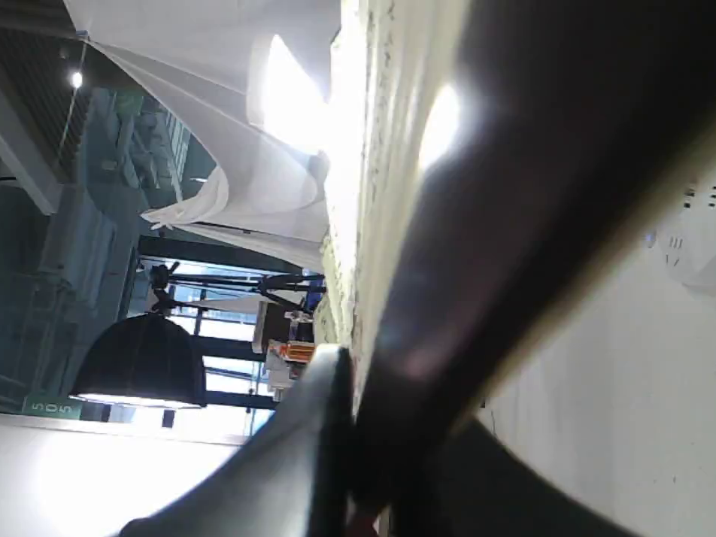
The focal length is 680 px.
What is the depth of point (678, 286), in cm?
59.0
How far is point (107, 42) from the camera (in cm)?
202.6
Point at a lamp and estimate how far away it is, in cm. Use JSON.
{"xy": [142, 369], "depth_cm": 405.7}
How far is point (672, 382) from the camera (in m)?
0.58
